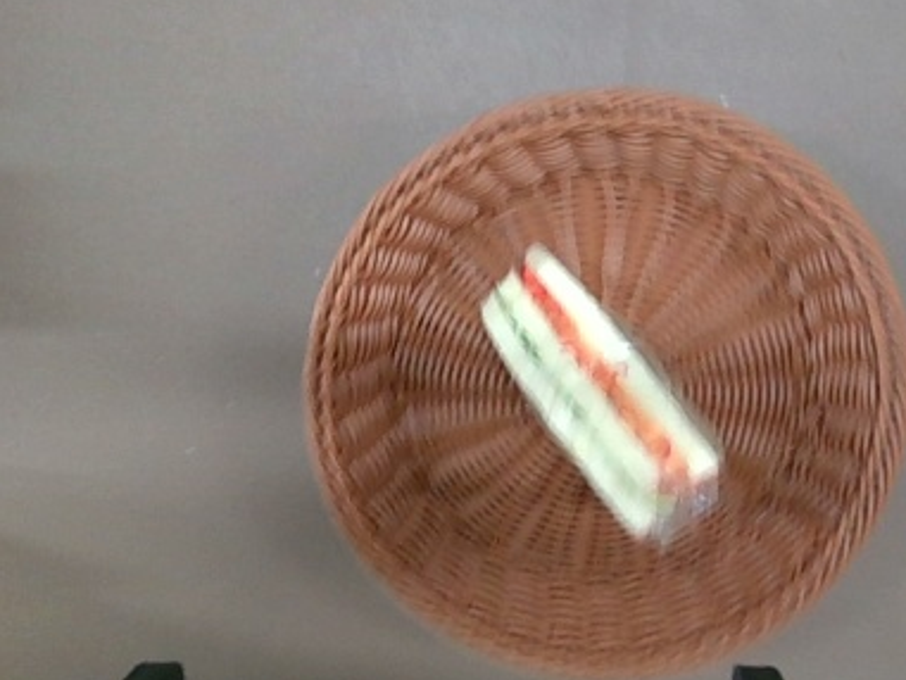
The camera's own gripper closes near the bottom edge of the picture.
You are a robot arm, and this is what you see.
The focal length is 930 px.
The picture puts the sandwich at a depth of 0.402 m.
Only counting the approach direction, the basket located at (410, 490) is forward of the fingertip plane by 0.323 m.
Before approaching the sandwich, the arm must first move 0.041 m right and 0.008 m up.
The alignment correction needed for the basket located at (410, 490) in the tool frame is 0.052 m left and 0.059 m down.
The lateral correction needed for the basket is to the left.
